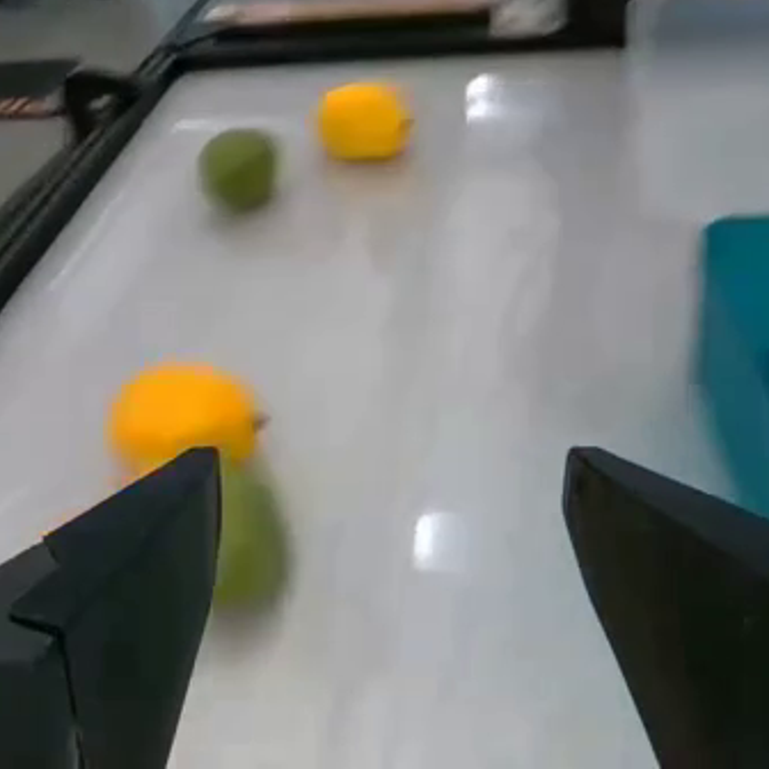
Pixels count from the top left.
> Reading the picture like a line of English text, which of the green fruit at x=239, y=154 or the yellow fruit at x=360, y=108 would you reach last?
the yellow fruit
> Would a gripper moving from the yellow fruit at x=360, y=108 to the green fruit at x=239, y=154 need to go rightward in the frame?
no
